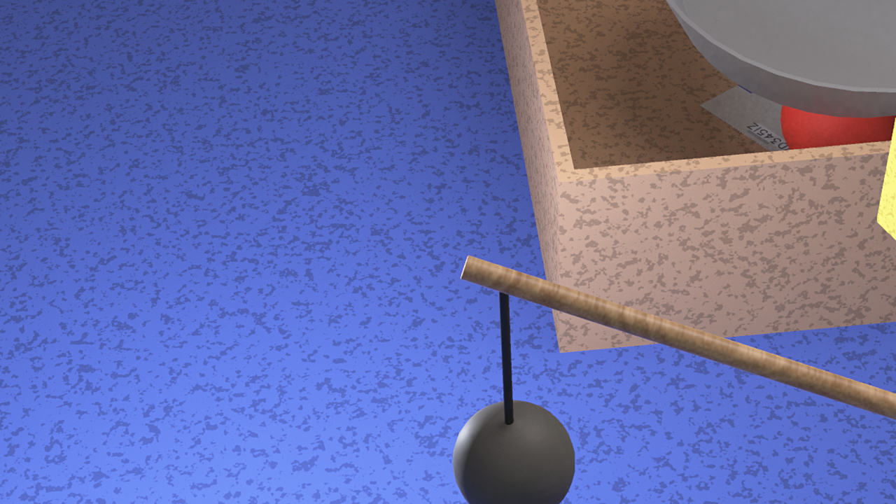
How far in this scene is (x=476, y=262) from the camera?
296mm

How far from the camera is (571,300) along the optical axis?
0.971 feet

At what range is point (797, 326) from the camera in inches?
31.31

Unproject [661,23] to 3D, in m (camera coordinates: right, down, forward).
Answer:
(0.149, -0.160, 1.021)

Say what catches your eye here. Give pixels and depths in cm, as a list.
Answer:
- ball [514, 457]: 32.3 cm

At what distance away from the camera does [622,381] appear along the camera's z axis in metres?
0.777

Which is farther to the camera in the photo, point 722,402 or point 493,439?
point 722,402

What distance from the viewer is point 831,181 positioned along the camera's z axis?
72.8 centimetres

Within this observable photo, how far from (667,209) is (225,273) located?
0.898ft

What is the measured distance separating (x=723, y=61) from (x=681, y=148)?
105 mm

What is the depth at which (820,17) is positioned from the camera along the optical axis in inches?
34.22

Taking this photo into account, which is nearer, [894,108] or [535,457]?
[535,457]

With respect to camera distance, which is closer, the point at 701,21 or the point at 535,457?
the point at 535,457

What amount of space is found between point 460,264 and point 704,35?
190 mm

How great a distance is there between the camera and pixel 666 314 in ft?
2.564

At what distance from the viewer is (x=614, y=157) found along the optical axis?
913mm

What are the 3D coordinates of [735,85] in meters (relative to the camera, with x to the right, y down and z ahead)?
(0.189, -0.109, 0.962)

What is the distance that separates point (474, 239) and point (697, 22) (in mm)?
185
